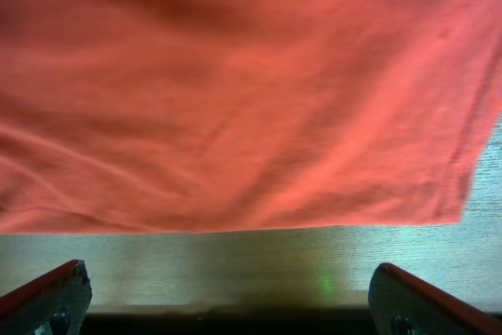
how far do I still have to push forward to be even with the whole T-shirt located at x=142, y=115
[inches]
Answer: 3.9 inches
Which direction and how far sideways to align the fingertips with the whole T-shirt located at x=142, y=115? [inches]
Answer: 2.0 inches to the left
Going by the picture from the wrist, should the gripper shift up or shift down to point at the whole T-shirt located at x=142, y=115?
Answer: Up
